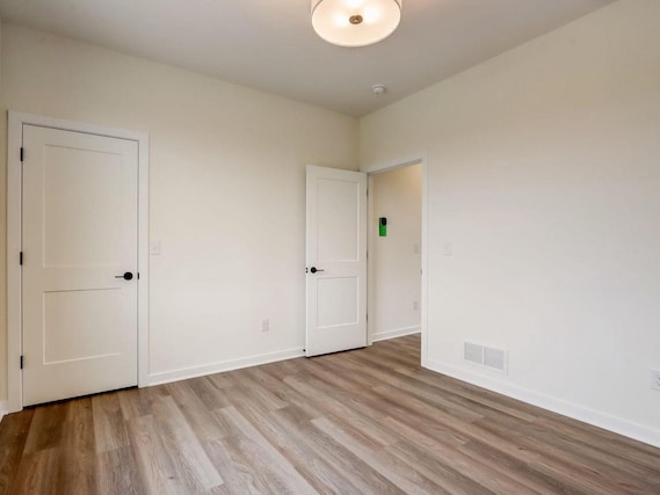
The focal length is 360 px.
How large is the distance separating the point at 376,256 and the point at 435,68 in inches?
84.2

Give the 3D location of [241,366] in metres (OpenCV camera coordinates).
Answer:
(-0.86, 1.15, 3.43)

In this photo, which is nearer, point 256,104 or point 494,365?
point 494,365

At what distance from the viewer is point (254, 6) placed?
7.59 ft

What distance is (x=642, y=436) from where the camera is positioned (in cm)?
224

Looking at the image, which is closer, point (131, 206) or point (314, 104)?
point (131, 206)

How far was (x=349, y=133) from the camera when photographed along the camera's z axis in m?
4.32

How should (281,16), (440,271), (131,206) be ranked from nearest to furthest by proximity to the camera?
(281,16) < (131,206) < (440,271)

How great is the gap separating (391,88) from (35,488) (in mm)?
3879

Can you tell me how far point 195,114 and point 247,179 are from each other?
734 millimetres

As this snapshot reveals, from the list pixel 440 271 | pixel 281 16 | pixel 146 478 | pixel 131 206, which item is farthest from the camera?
pixel 440 271

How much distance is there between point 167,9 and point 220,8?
0.36 metres

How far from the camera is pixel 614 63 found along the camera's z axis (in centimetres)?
239

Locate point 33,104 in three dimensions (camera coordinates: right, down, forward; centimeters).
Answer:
(-214, -103, 249)

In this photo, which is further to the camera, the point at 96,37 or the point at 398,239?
the point at 398,239

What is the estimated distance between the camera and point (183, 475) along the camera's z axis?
5.88 ft

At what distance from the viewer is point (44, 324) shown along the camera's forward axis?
253cm

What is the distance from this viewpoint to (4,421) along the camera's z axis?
7.44ft

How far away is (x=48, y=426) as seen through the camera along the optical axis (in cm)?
222

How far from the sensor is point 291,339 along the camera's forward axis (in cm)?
378

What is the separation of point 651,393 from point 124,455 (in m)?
3.08

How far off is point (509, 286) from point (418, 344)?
169 cm

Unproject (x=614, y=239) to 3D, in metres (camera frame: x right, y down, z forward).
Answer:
(1.80, -0.05, 2.37)
